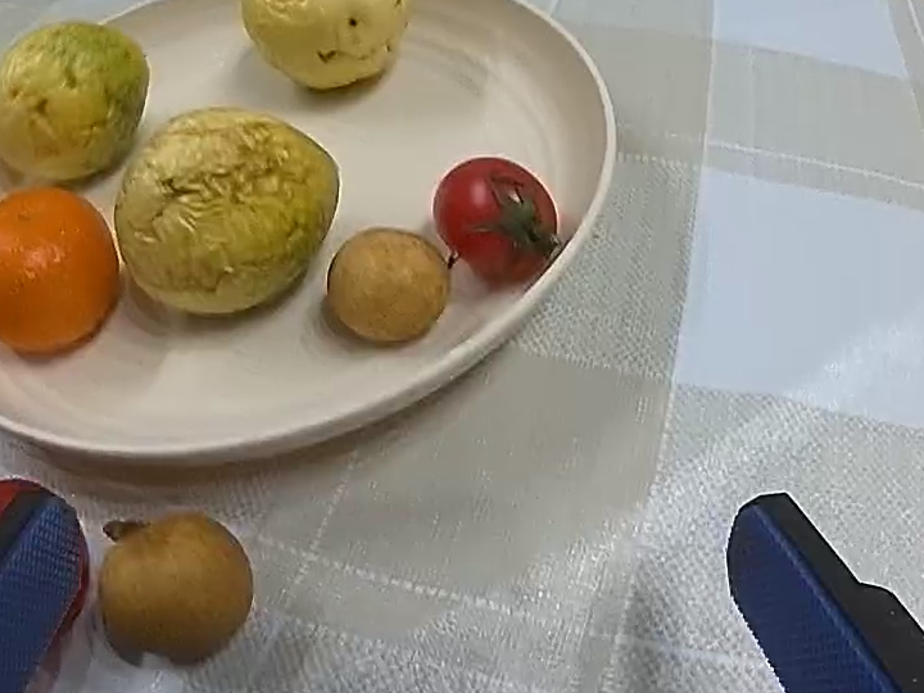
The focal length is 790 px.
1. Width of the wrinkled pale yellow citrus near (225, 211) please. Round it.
2 in
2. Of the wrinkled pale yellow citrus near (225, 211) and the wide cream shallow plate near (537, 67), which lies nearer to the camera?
The wrinkled pale yellow citrus
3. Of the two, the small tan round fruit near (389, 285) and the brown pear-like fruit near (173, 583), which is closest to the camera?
The brown pear-like fruit
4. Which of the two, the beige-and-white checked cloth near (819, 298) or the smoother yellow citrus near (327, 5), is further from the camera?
The smoother yellow citrus
